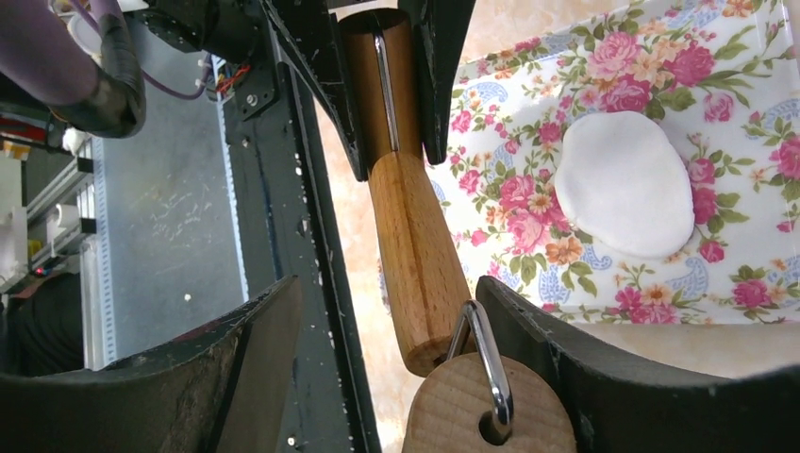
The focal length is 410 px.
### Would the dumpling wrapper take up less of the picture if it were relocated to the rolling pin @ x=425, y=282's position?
no

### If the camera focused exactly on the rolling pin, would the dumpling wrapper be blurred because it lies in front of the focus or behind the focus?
behind the focus

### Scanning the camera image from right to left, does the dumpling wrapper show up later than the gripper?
no

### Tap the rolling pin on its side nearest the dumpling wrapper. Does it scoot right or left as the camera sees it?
left

